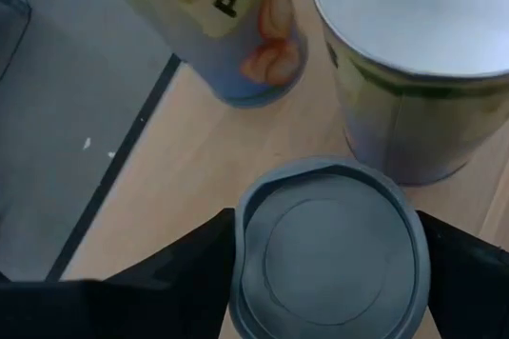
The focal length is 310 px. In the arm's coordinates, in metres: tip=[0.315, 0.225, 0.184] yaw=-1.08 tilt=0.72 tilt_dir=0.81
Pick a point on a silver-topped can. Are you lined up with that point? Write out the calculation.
Silver-topped can: pixel (404, 119)
Spot straight below the gripper: (330, 228)
Offset right in the picture: about 0.027 m
Offset up in the picture: about 0.024 m
Picture right, in the arm's axes = (cos(yaw), sin(yaw)) = (cos(-1.08), sin(-1.08)) = (0.471, -0.882)
Picture up, in the arm's axes = (-sin(yaw), cos(yaw)) = (0.882, 0.471)
Move = offset right * picture right + offset up * picture up = 0.027 * (0.471, -0.882) + 0.024 * (0.882, 0.471) = (0.034, -0.013) m
Target = tip + move = (0.315, 0.225) + (0.034, -0.013) = (0.349, 0.212) m
Length of the move = sqrt(0.034^2 + (-0.013)^2) = 0.036 m
Lined up (within 0.02 m)? 0.036 >= 0.02, so no
